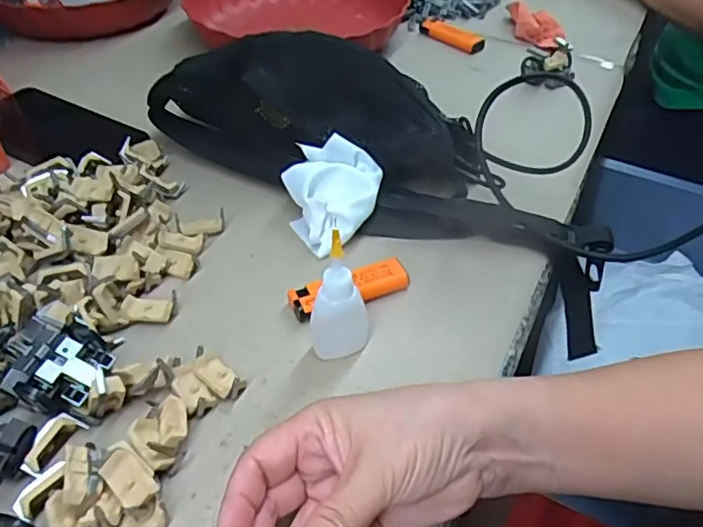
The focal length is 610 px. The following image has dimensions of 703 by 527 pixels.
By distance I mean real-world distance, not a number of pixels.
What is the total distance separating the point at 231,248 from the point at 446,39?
40.6 cm

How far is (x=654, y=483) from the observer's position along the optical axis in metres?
0.305

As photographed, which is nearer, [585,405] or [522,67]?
[585,405]

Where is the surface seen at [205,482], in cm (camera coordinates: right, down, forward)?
(-7.7, 11.5, 31.9)

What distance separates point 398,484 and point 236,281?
0.213m

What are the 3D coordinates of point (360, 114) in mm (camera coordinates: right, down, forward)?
(7, -114, 465)

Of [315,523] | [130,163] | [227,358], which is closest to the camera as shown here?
[315,523]

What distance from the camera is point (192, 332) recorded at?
38.8 cm

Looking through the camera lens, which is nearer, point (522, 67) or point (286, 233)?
point (286, 233)

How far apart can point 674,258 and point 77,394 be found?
0.723m

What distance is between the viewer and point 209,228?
458 mm

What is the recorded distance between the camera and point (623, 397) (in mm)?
304

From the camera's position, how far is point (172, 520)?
0.303 meters

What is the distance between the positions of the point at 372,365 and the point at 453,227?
0.447ft

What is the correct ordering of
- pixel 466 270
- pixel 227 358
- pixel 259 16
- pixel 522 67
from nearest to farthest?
pixel 227 358 < pixel 466 270 < pixel 522 67 < pixel 259 16

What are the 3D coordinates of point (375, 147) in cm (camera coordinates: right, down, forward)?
(1.8, -8.9, 46.3)

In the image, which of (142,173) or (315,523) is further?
(142,173)

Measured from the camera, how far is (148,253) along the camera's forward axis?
1.384 feet

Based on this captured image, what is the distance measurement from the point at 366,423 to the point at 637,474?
0.471 feet

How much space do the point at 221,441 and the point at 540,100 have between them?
15.91 inches

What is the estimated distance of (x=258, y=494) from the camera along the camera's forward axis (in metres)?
0.267

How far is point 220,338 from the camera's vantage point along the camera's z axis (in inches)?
15.07

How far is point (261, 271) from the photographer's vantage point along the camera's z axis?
1.428ft
